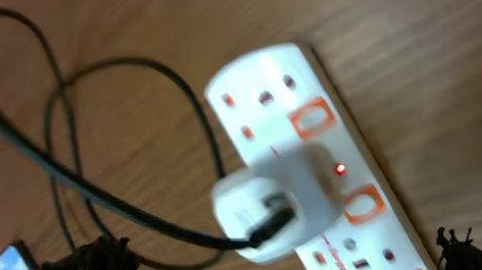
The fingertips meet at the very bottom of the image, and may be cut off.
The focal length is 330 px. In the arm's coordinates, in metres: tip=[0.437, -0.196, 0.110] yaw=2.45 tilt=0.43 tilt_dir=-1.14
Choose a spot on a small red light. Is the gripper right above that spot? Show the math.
Small red light: at (339, 168)
Where the gripper would land: (355, 163)
Gap right in the picture ≈ -0.007 m
Gap up in the picture ≈ -0.002 m
Picture right, in the arm's axes = (cos(yaw), sin(yaw)) = (cos(2.45), sin(2.45)) = (-0.770, 0.638)
Picture up, in the arm's axes = (-sin(yaw), cos(yaw)) = (-0.638, -0.770)
Move = gap right × picture right + gap up × picture up = -0.007 × (-0.770, 0.638) + (-0.002) × (-0.638, -0.770) = (0.007, -0.003) m
Target = tip + move = (0.437, -0.196) + (0.007, -0.003) = (0.444, -0.199) m
Length of the move = √(0.007² + (-0.003)²) = 0.008 m
Lined up (within 0.02 m)? 0.008 < 0.02, so yes
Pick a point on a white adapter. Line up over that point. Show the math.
White adapter: at (292, 180)
Where the gripper would land: (355, 163)
Gap right in the picture ≈ -0.022 m
Gap up in the picture ≈ 0.000 m
Picture right, in the arm's axes = (cos(yaw), sin(yaw)) = (cos(2.45), sin(2.45)) = (-0.770, 0.638)
Picture up, in the arm's axes = (-sin(yaw), cos(yaw)) = (-0.638, -0.770)
Move = gap right × picture right + gap up × picture up = -0.022 × (-0.770, 0.638) + 0.000 × (-0.638, -0.770) = (0.017, -0.014) m
Target = tip + move = (0.437, -0.196) + (0.017, -0.014) = (0.454, -0.210) m
Length of the move = √(0.017² + (-0.014)²) = 0.022 m
Already lined up (within 0.02 m)? 0.022 ≥ 0.02, so no
